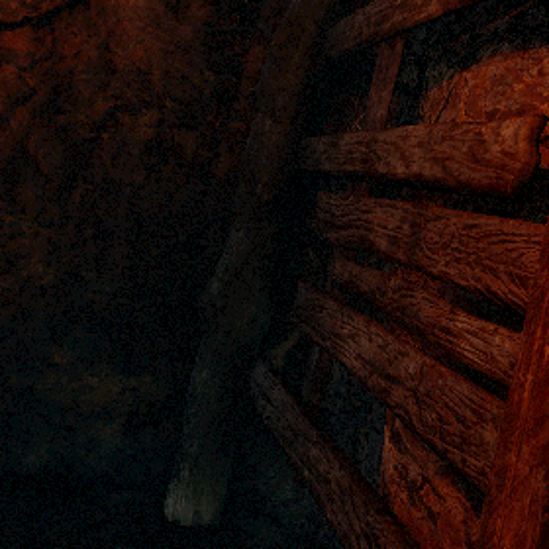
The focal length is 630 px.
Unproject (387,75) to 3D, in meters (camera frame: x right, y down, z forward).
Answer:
(0.55, -0.97, 2.90)

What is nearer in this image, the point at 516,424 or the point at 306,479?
the point at 516,424

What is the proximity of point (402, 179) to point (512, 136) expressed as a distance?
0.72 meters

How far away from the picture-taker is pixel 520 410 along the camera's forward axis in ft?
4.02

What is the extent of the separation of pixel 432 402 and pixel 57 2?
317cm

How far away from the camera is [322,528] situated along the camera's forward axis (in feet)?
13.5

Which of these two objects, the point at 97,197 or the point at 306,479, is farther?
the point at 97,197

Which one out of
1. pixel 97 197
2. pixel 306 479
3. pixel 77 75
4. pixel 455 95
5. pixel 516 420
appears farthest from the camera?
pixel 97 197

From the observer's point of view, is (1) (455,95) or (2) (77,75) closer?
(1) (455,95)

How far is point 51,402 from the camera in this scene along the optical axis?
4.33 m

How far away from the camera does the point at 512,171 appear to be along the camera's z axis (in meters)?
1.68

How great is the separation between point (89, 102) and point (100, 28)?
1.49ft

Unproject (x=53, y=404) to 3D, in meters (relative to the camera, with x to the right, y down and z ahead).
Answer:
(-1.26, 0.74, 4.34)

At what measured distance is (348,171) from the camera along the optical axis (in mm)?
3004

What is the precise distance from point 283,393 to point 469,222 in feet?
5.60

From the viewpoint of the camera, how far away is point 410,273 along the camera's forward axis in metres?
2.42

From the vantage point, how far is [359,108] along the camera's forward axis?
12.8ft

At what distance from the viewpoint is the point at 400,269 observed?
8.19 feet

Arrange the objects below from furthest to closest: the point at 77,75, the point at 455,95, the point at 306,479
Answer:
the point at 77,75 → the point at 306,479 → the point at 455,95

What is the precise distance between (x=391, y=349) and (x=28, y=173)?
8.56 feet

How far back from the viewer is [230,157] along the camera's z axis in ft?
13.9

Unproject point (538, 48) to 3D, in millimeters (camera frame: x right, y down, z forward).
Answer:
(974, -841, 2100)

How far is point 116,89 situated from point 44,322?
1480 millimetres
